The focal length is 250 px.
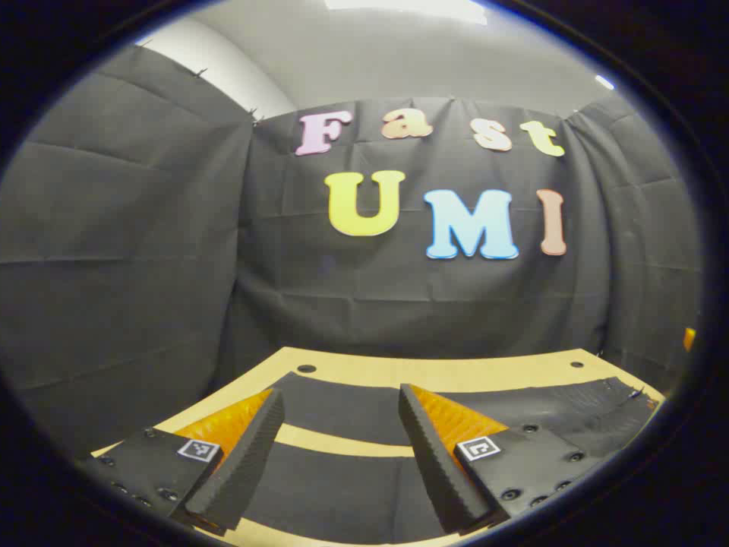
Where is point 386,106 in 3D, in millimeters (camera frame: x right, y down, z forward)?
(132, -905, 891)

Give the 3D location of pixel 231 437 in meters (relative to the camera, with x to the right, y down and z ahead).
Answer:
(-0.057, 0.084, 0.071)

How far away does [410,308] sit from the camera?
2.995 feet

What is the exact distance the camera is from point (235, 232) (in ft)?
3.95

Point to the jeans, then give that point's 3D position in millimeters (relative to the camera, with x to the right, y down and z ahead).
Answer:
[342, 413], at (-40, 336, 428)

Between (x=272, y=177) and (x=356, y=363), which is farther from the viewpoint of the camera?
(x=272, y=177)

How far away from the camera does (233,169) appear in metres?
1.10

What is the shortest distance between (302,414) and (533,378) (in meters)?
0.60

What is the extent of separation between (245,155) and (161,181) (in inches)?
25.89

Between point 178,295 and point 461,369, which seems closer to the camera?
point 461,369

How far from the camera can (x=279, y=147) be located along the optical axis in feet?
3.48

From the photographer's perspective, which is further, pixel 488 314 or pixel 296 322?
pixel 296 322

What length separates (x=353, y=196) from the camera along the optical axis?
961 mm

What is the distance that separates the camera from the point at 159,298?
736mm

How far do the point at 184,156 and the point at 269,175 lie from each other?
47.3 cm

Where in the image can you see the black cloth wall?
(121, 251)

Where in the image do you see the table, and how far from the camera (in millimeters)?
[432, 373], 620 millimeters

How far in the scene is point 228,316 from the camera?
1.19 m

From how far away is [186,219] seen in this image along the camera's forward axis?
86.3 centimetres
